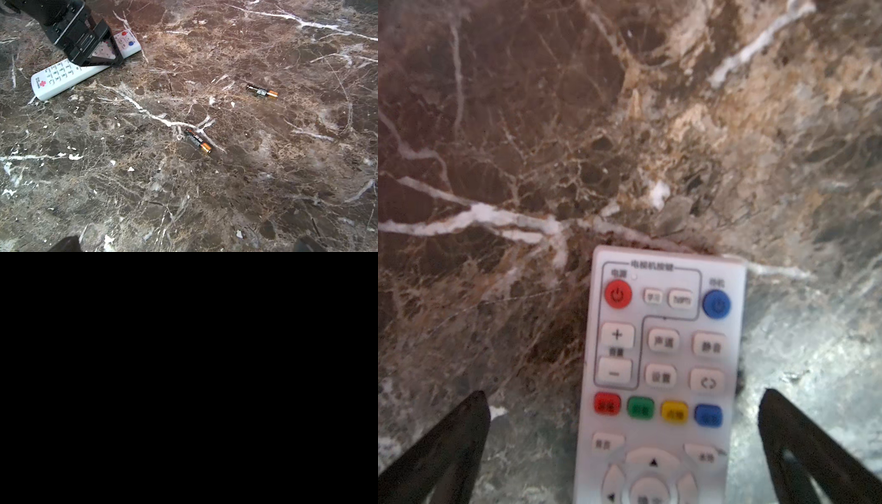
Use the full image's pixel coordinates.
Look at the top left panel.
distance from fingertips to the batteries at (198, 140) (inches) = 7
